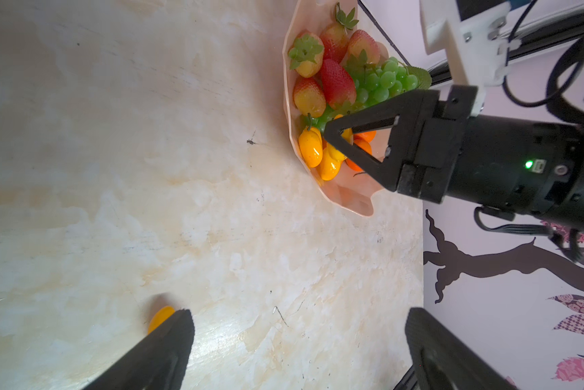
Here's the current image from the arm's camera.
<question>If the gripper fingers can only open to 6 centimeters, is the slim red strawberry at column 338, row 83 narrow enough to fit between them? Yes or no?</question>
<answer>Yes</answer>
<question>Imagine sliding the yellow-orange tomato at column 311, row 137 to where the slim red strawberry at column 338, row 83 is: how far left/right, up/down and forward/back does it go, by the camera's axes?</question>
<answer>Right: 3.2 centimeters, up: 6.0 centimeters and forward: 1.1 centimeters</answer>
